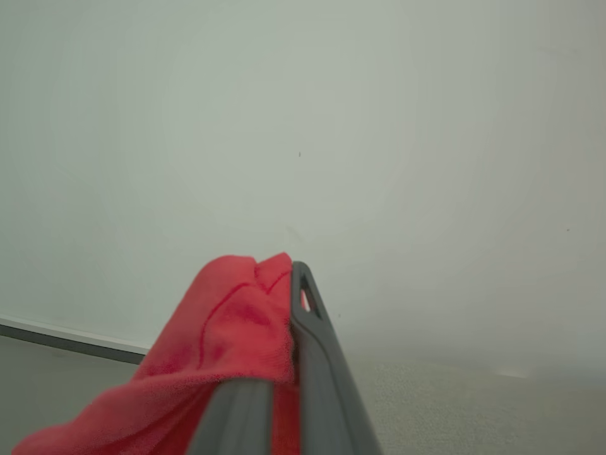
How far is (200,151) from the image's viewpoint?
0.600 meters

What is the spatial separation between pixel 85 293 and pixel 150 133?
0.424 metres

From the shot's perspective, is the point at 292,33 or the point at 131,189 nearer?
the point at 292,33

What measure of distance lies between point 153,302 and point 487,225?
0.738 m

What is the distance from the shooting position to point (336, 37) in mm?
532

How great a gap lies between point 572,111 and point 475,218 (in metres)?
0.234

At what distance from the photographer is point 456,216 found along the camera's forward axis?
1.965 ft

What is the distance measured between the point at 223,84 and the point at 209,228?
274 mm

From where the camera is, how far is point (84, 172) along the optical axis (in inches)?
24.57

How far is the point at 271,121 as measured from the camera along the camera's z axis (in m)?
0.577

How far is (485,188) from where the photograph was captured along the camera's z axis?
0.581 m

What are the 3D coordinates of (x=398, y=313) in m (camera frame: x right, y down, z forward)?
(0.207, 0.188, 0.665)

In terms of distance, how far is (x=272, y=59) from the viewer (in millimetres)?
549

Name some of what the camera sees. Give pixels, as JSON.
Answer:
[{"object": "seat", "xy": [490, 404]}, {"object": "red clothing", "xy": [218, 354]}]

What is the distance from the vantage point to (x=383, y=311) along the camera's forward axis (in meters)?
0.667

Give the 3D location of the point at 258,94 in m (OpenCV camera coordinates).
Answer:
(-0.081, -0.238, 0.566)

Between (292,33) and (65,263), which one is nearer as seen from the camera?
(292,33)
